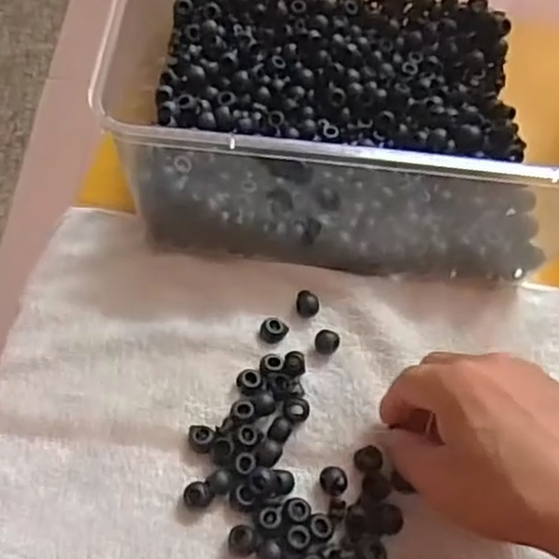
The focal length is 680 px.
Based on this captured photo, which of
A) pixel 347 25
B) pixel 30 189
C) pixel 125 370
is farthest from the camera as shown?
pixel 30 189

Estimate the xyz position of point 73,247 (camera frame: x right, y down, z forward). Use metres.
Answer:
(-0.138, -0.021, 0.440)

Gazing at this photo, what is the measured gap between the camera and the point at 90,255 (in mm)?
441

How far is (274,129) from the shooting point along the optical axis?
49.5 cm

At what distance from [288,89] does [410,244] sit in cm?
16.4

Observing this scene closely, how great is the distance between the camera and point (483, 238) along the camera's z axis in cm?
45.1

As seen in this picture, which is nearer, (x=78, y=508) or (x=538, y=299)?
(x=78, y=508)

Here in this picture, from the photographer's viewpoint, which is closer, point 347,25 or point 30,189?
point 347,25

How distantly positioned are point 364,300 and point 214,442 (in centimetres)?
13.7

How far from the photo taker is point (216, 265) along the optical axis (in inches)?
17.76

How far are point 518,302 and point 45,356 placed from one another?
31.1cm

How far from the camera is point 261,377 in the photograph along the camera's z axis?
0.406 m

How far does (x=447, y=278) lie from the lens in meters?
0.465

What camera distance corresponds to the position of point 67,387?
0.394 meters

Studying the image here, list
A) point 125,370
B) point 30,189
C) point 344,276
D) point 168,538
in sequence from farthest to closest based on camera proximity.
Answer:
point 30,189 → point 344,276 → point 125,370 → point 168,538

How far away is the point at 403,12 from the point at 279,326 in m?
0.311

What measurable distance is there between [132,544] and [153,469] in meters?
0.041

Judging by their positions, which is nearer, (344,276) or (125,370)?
(125,370)

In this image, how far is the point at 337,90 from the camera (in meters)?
0.518

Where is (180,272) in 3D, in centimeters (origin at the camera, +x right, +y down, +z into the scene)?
(-6.6, -0.4, 44.5)

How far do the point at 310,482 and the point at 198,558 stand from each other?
75mm

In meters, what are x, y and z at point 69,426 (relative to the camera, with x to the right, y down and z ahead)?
(-0.122, 0.086, 0.383)

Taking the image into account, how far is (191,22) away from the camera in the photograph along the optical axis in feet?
1.697
